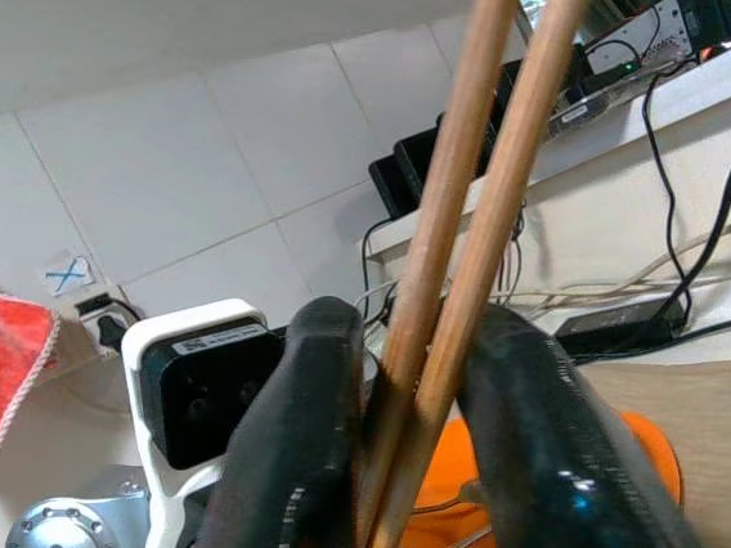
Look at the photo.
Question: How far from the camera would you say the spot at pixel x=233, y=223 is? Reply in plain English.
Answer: It's about 90.4 cm away.

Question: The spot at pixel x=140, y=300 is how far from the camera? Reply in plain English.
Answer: I'd estimate 82.3 cm.

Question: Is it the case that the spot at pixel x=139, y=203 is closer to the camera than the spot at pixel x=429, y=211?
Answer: nope

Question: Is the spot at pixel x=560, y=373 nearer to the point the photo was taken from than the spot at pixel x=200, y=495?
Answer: yep

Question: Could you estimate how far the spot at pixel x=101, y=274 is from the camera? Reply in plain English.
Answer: About 80.6 cm.

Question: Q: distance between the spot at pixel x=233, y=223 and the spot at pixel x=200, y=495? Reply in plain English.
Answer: The distance is about 75.9 cm.

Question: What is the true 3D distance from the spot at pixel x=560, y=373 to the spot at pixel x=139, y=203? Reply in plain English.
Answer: ~88.3 cm

